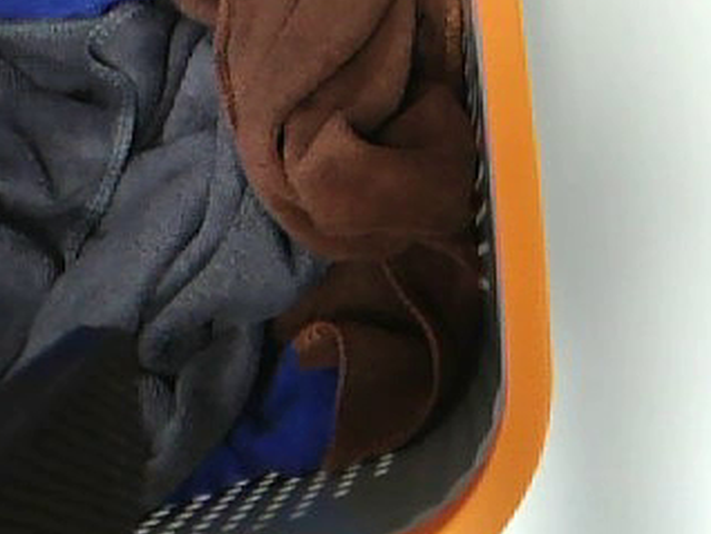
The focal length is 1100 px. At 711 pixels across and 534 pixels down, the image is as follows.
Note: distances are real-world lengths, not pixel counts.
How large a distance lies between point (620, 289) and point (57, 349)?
1.056 ft

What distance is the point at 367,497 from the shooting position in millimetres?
286

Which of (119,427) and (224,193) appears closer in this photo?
(119,427)

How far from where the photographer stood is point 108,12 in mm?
390

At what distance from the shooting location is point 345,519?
0.272 metres

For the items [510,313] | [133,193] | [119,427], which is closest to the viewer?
[119,427]

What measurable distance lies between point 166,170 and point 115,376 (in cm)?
24.8

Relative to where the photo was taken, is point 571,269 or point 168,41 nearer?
point 168,41

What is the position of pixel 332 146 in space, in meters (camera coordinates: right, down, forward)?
(-0.007, -0.033, 0.307)

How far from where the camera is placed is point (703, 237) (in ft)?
1.335

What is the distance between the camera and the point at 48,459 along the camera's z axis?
0.103 metres

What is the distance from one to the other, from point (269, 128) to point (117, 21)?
9.1 cm

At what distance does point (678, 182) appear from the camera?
0.408m

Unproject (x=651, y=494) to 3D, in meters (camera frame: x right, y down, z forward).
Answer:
(0.108, 0.083, 0.410)

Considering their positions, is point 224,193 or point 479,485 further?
point 224,193

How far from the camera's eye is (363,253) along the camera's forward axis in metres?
0.331

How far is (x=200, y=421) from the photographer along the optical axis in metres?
0.347

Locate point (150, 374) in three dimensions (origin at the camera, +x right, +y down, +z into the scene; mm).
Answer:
(-60, 31, 348)

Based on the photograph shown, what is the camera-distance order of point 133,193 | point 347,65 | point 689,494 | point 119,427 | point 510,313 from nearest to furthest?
point 119,427
point 510,313
point 347,65
point 133,193
point 689,494

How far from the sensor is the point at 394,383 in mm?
339

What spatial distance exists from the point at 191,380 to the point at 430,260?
8.0cm

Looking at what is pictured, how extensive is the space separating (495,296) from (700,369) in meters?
0.200

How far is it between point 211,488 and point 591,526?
0.142 m
